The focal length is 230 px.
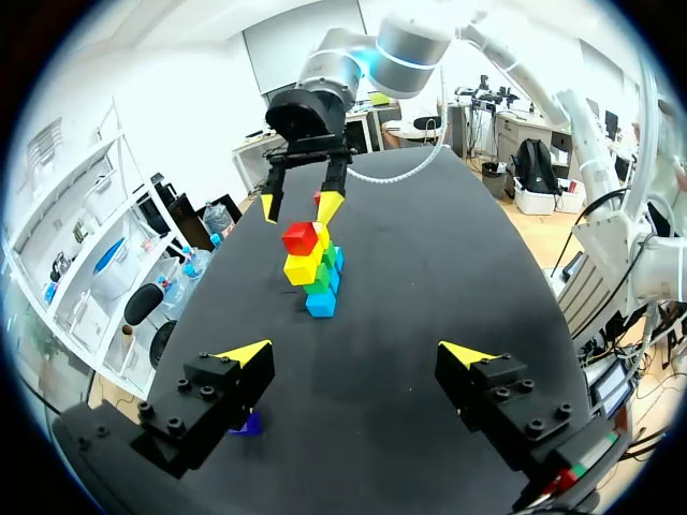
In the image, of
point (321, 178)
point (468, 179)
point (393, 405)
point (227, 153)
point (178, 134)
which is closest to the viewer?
point (393, 405)

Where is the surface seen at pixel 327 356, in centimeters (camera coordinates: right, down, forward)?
(-3.2, 11.9, 26.6)

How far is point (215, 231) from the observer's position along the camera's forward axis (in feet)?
6.118

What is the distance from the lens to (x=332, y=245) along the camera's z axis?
0.338m

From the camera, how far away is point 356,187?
0.587 meters

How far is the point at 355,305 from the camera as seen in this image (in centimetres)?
31.5

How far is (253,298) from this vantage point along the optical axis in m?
0.364

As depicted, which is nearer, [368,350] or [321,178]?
[368,350]

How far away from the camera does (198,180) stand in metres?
1.990

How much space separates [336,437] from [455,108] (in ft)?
10.197

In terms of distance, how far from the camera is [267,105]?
9.064 ft

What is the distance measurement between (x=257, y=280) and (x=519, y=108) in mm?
2632

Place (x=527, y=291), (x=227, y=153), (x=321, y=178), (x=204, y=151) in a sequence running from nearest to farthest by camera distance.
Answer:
(x=527, y=291), (x=321, y=178), (x=204, y=151), (x=227, y=153)

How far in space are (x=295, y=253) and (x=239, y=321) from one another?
0.171 metres

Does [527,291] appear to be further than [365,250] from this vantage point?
No

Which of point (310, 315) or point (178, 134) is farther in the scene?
point (178, 134)

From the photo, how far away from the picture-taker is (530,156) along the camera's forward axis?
47.32 inches

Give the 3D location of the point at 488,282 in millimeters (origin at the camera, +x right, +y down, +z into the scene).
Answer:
(198, 30, 289)

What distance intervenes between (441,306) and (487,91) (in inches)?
89.54

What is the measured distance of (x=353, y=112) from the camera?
218.9 centimetres

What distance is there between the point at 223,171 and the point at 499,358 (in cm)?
306.9

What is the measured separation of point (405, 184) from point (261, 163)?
3.217m

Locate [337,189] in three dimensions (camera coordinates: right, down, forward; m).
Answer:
(-0.018, -0.083, 0.248)
